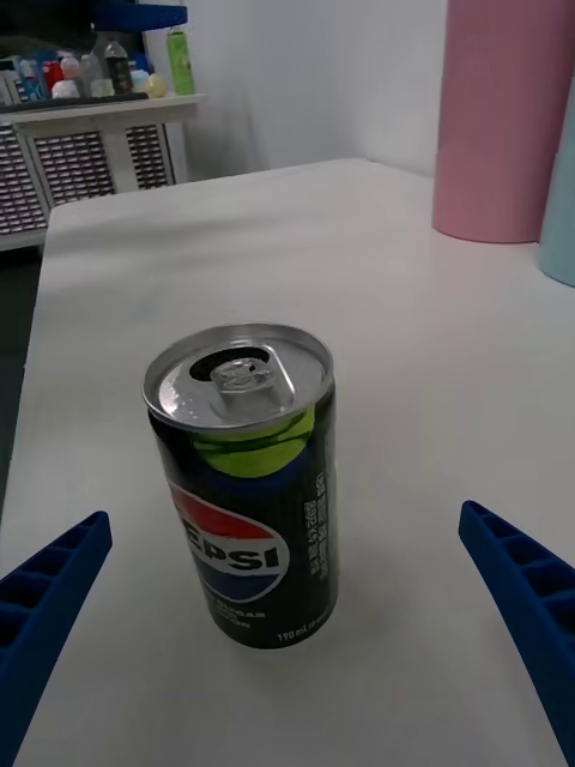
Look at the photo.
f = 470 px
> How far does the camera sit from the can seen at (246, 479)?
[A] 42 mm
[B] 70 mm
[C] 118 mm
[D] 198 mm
C
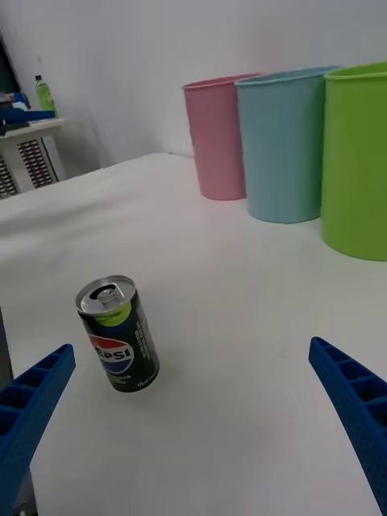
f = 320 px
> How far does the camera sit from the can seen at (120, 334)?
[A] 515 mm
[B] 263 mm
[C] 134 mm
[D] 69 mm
B
